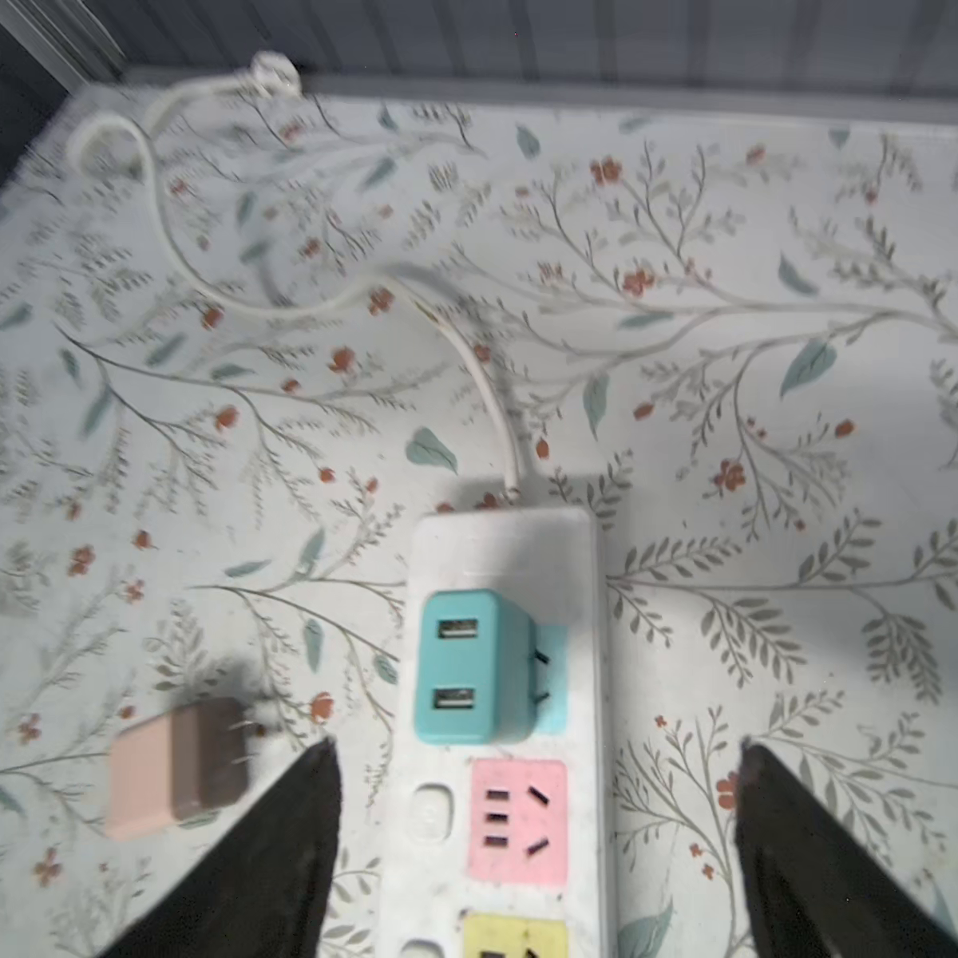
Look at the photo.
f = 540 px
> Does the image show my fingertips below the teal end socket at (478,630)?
yep
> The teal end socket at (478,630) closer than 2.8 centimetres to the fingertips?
nope
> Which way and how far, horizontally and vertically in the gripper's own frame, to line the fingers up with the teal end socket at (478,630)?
1.6 centimetres to the left, 2.3 centimetres down
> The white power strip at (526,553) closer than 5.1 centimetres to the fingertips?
nope
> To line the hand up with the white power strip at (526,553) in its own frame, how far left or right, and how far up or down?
0.2 centimetres to the left, 3.5 centimetres down
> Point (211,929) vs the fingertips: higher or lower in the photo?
lower
